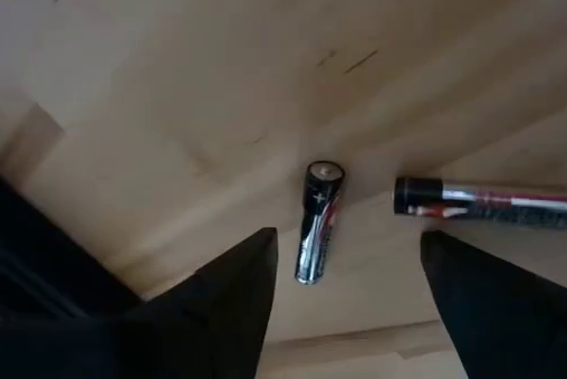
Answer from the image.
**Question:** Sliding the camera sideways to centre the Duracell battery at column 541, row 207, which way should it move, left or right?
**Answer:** Right.

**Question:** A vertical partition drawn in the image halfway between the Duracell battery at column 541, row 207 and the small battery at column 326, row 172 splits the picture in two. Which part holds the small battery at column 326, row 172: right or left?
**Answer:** Left.

